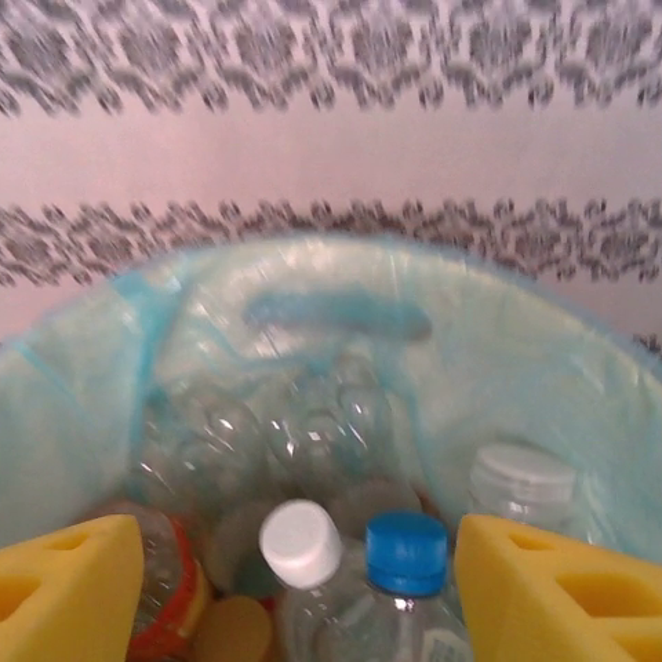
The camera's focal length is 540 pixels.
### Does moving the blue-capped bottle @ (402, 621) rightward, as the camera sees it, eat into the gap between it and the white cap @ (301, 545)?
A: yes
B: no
B

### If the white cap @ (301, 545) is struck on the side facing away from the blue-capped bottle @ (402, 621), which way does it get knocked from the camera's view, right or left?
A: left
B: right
B

